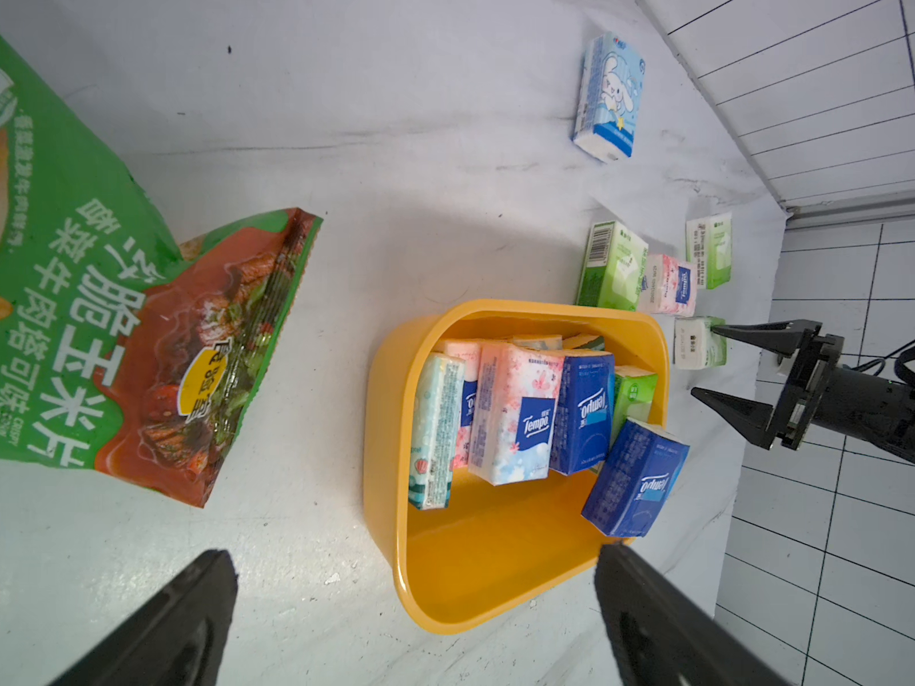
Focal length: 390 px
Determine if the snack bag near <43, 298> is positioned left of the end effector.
Yes.
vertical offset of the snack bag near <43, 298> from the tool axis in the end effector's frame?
4.9 centimeters up.
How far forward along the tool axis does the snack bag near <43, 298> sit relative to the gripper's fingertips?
4.2 centimeters.
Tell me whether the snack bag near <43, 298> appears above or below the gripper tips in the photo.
Above.
